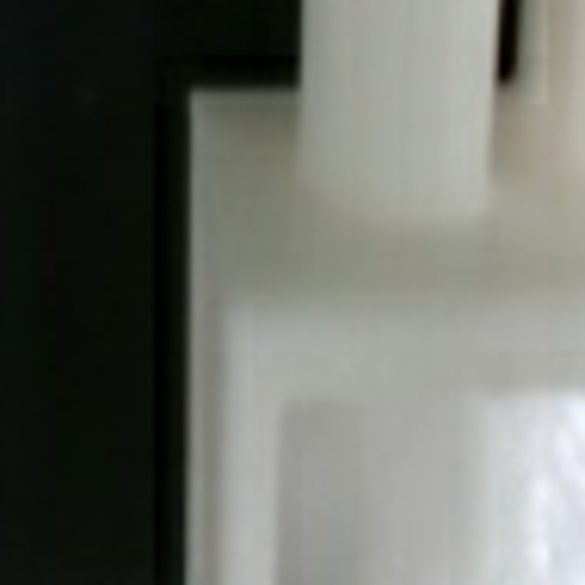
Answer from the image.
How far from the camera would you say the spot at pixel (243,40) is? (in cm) 9.0
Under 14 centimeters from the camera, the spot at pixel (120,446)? yes
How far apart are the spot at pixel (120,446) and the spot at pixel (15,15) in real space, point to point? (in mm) 27
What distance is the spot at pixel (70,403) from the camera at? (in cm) 9.5
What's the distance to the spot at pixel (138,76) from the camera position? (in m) 0.089
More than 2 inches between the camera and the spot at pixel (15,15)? yes
